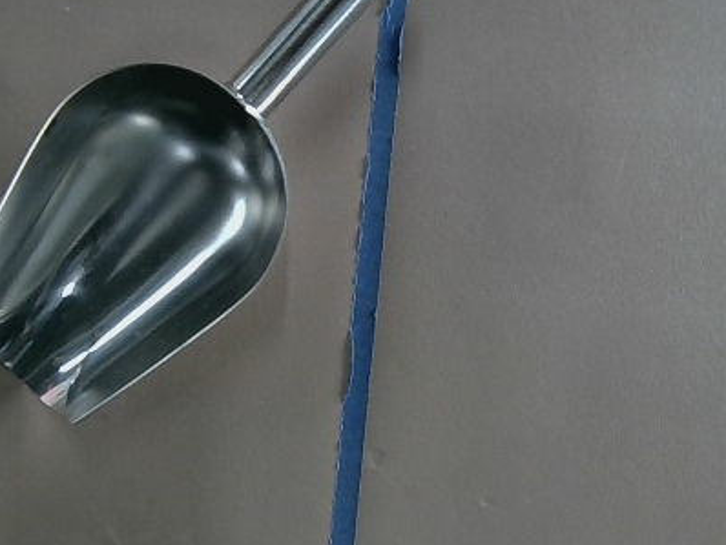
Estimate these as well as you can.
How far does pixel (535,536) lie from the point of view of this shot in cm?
approx. 35 cm
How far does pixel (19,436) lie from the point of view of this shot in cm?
approx. 34 cm
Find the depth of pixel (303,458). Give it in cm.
approx. 35 cm
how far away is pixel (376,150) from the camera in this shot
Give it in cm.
approx. 35 cm
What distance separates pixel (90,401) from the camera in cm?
approx. 33 cm
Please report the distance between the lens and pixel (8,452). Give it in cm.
approx. 34 cm
